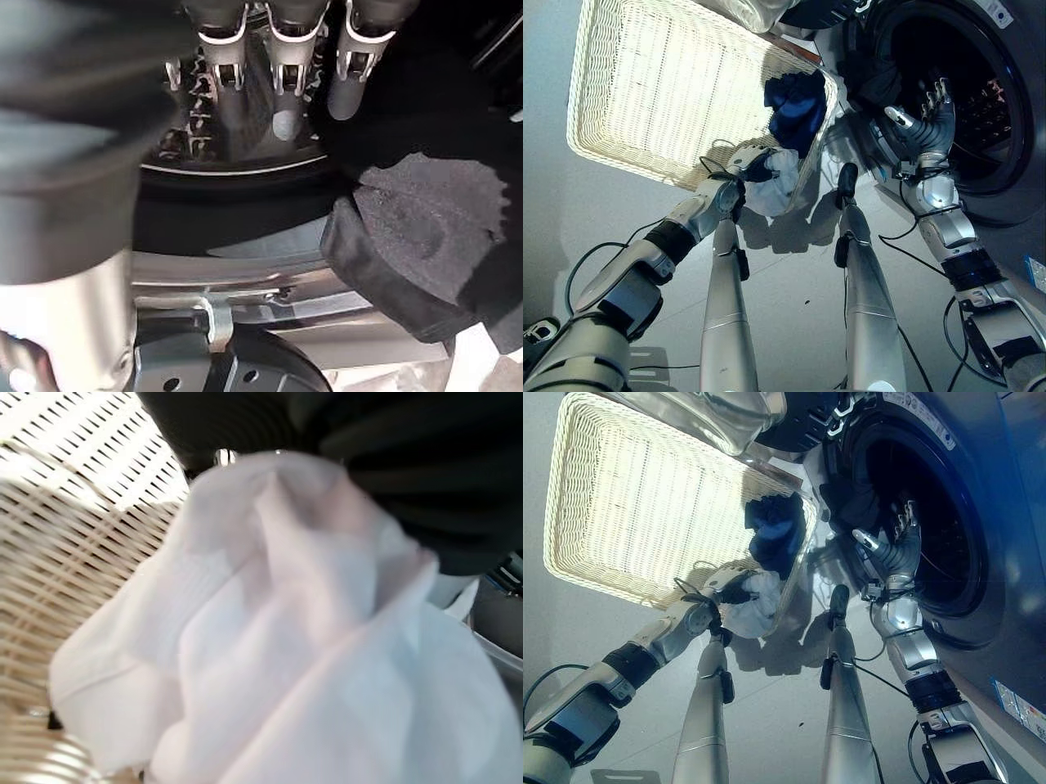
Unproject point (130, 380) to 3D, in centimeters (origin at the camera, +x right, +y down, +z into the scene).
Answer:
(-3.3, 4.7, 9.3)

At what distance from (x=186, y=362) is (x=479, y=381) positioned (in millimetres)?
473

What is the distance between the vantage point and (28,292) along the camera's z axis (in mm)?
61

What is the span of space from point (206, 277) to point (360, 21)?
0.16 meters

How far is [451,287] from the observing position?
7.26 inches

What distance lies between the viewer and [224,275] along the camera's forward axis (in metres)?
0.22

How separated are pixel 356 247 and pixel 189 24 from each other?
0.600ft

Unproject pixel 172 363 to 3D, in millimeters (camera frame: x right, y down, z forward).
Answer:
(-55, 103, 224)

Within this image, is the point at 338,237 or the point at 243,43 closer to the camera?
the point at 243,43

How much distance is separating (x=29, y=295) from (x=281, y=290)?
240mm

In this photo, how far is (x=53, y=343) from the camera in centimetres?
7.0

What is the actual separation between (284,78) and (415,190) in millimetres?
95

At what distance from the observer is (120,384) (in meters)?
0.09

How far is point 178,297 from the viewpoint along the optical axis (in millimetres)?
248

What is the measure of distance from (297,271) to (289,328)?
3.52 inches

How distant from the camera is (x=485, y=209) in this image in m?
0.18

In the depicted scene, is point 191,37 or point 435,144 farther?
point 435,144

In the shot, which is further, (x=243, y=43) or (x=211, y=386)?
(x=211, y=386)

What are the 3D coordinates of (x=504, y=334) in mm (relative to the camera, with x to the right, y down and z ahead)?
(111, 63, 177)

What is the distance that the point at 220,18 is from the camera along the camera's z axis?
11.5cm

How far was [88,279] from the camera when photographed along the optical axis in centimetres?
6.5

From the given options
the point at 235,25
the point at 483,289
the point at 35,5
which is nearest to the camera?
the point at 35,5

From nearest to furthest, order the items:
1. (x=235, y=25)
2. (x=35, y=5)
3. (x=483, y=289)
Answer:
(x=35, y=5), (x=235, y=25), (x=483, y=289)
